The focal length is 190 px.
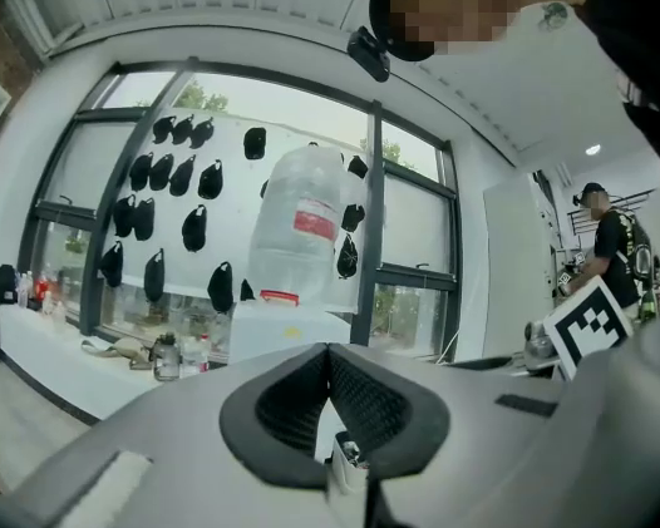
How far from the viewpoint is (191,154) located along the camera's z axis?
897mm

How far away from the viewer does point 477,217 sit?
1337mm

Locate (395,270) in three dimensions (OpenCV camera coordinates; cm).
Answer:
(43.7, 4.4, 122.7)

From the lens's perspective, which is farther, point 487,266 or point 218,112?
point 487,266

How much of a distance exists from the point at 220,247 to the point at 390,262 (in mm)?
1070

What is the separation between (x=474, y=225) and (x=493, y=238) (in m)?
0.214

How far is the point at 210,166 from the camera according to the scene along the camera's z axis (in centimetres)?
93.9

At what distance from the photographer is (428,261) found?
1400mm

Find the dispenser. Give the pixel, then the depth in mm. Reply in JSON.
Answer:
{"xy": [284, 326], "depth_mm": 412}

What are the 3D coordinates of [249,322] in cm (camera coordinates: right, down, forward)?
(-17.4, 13.0, 38.4)

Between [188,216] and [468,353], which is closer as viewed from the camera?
[188,216]

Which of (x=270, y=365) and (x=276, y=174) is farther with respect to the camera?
(x=276, y=174)

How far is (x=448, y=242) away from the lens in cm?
150.8

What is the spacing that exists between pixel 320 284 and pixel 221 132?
1.221m

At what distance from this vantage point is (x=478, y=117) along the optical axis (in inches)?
54.45

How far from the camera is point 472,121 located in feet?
4.465

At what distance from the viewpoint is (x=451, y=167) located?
5.144 feet

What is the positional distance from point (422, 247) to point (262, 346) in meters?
1.350
